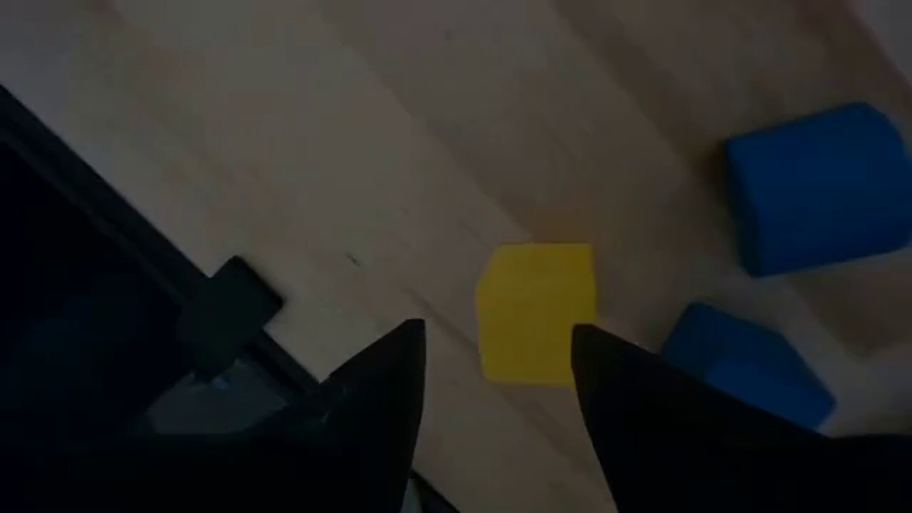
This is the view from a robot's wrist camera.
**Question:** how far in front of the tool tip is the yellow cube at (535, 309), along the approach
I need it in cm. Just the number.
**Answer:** 1.4

